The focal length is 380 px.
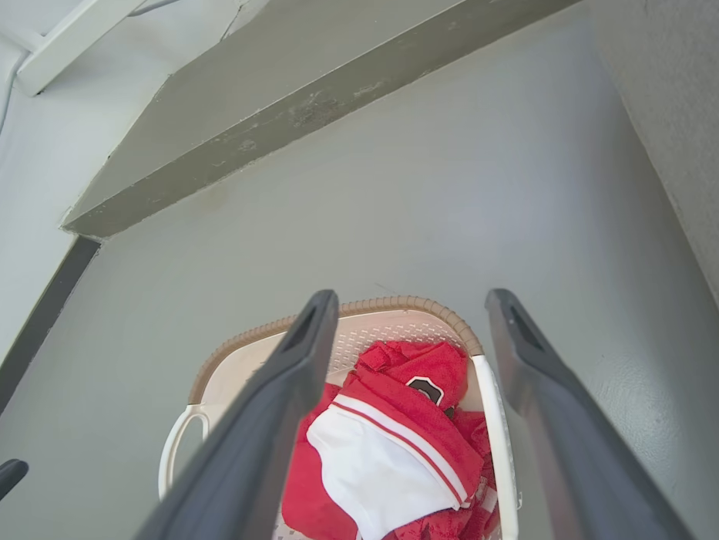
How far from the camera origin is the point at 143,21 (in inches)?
28.10

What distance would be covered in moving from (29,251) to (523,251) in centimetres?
89.4

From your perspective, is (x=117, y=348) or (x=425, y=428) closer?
(x=425, y=428)

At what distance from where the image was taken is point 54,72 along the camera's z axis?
0.628 metres

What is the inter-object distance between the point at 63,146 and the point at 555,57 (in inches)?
32.76

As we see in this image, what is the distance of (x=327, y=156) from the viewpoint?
57.9 centimetres

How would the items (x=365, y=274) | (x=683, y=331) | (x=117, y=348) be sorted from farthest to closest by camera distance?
(x=117, y=348) → (x=365, y=274) → (x=683, y=331)

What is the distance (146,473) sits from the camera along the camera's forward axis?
1.853 feet

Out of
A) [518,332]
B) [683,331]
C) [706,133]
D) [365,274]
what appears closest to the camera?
[518,332]

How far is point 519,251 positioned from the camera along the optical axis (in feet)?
1.265

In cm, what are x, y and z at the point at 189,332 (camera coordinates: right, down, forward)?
(-26.2, 9.7, 61.4)

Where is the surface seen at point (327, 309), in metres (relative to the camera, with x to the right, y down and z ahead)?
(-0.008, 0.010, 0.100)

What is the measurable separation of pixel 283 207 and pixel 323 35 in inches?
10.21

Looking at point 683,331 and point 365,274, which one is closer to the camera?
point 683,331

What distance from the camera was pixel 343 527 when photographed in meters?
0.342

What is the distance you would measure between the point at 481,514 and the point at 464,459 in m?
0.043

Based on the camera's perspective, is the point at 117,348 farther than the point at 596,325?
Yes

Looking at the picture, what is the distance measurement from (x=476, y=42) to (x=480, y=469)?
505 millimetres

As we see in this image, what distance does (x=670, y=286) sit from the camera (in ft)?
0.999

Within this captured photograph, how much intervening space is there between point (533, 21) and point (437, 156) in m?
0.215

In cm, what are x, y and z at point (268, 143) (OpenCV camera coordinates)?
(-14.6, -20.5, 63.0)

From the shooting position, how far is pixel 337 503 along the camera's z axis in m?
0.339

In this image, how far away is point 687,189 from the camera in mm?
199
